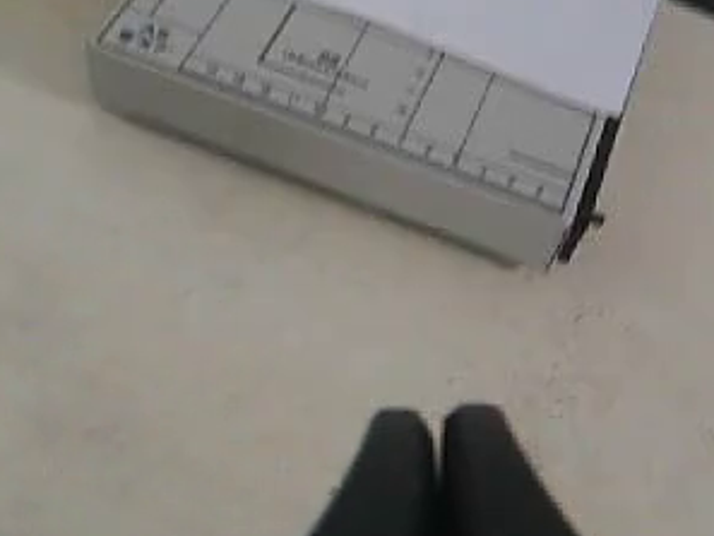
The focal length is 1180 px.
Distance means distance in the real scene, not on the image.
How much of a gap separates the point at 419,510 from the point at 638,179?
0.38m

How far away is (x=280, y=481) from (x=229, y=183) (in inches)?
4.58

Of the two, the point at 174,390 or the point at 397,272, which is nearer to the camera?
the point at 174,390

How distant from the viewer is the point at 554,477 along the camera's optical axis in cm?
38.1

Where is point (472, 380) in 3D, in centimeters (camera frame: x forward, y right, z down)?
(39.7, 3.9, 3.8)

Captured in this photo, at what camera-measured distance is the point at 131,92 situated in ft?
1.40

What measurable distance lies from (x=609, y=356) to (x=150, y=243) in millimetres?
163

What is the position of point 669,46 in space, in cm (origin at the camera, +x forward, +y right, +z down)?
(50.1, 13.6, -9.6)

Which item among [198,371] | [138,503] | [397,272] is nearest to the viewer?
[138,503]

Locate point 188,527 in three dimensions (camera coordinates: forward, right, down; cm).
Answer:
(35.9, -4.9, 7.5)

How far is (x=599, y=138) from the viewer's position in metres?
0.41

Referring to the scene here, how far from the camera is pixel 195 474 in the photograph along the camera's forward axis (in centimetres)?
36.9

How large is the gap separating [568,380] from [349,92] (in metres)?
0.12

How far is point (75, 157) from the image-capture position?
0.43 metres

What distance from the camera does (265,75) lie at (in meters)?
0.41

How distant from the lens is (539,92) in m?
0.42

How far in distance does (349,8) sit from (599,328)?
149 mm

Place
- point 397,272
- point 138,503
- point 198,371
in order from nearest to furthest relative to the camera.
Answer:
point 138,503 < point 198,371 < point 397,272

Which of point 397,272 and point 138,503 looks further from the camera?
point 397,272

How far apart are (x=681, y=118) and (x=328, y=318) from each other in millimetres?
179

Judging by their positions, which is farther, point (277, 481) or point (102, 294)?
point (102, 294)

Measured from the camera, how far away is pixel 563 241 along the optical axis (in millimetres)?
408

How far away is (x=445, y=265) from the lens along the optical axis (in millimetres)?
423
